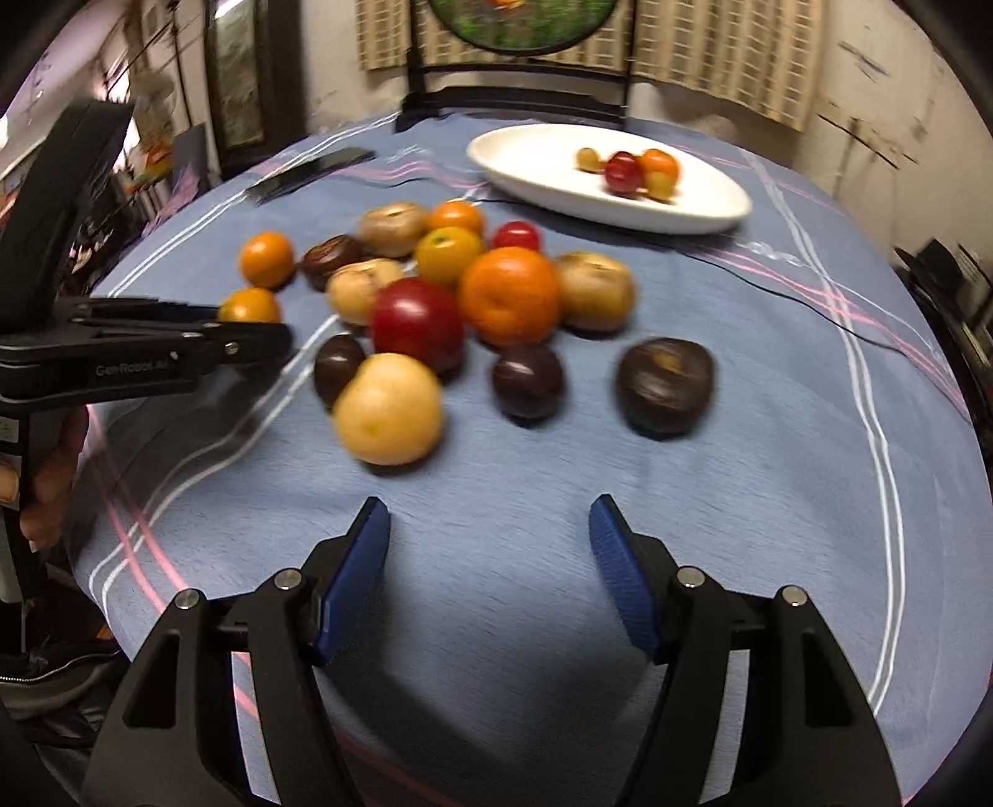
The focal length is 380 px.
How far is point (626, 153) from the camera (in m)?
0.254
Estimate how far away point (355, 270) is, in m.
0.167
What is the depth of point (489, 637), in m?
0.097
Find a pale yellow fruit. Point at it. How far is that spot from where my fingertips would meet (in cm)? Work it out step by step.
Where the fingertips would meet: at (494, 510), depth ≈ 12.9 cm
Pale yellow fruit: at (390, 410), depth ≈ 11.7 cm
Forward = object depth - fingertip depth = 11.7 - 12.9 = -1.2 cm
Right of the fingertips ≈ -3.3 cm
Down from the fingertips ≈ -3.5 cm
Straight-line distance = √(forward² + right² + down²) = √((-1.2)² + (-3.3)² + (-3.5)²) = 5.0 cm
